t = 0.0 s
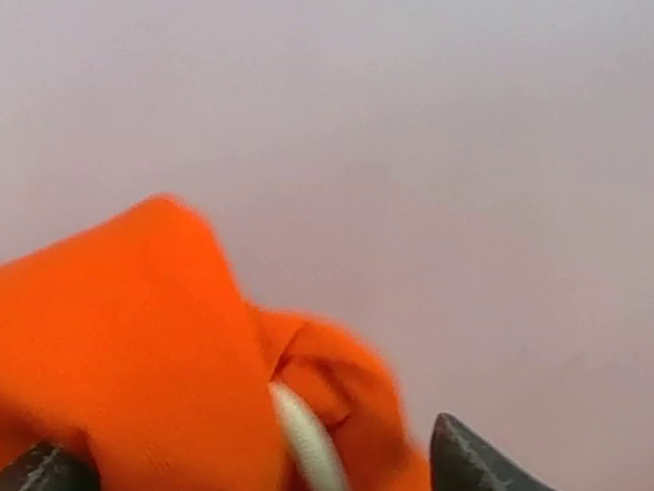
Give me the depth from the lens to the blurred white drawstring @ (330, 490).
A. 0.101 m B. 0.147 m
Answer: B.
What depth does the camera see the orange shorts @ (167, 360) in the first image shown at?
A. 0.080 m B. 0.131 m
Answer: B.
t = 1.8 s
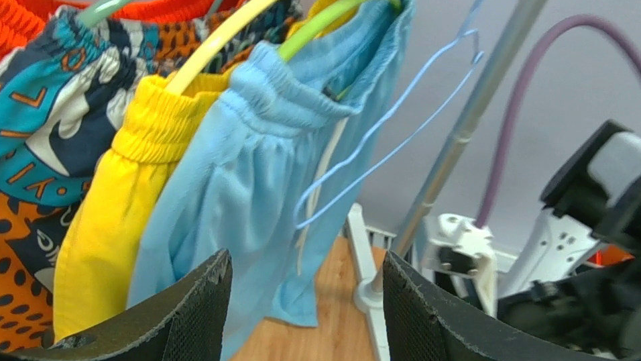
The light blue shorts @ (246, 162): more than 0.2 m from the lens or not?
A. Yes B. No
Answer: A.
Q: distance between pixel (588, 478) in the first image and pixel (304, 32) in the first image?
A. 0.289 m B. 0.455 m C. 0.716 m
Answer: A.
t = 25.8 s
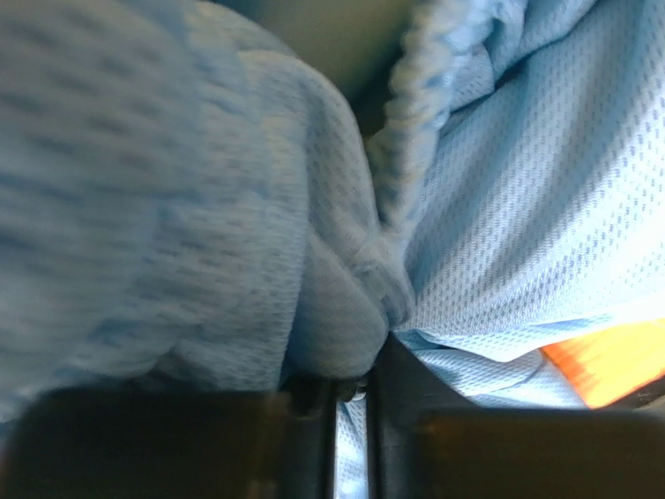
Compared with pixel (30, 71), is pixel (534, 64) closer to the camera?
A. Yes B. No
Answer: B.
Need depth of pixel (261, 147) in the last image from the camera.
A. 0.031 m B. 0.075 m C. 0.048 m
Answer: B.
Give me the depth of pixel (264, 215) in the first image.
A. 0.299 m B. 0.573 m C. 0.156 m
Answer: A.
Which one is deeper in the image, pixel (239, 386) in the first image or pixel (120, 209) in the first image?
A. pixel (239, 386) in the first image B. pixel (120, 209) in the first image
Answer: B.
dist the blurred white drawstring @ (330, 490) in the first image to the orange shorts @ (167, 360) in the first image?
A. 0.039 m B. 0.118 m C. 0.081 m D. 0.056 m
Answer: A.
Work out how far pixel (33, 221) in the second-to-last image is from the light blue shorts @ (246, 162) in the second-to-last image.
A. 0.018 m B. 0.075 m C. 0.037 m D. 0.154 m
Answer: D.
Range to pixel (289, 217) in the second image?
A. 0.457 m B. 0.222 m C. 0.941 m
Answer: A.
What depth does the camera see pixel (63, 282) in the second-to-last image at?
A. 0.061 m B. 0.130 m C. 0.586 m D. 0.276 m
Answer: D.
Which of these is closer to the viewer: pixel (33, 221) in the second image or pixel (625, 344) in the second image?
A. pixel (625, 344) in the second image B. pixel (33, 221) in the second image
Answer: A.
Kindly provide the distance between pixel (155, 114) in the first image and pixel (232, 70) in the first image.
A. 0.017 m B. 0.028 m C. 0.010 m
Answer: B.
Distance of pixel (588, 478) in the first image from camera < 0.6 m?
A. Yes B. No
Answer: A.
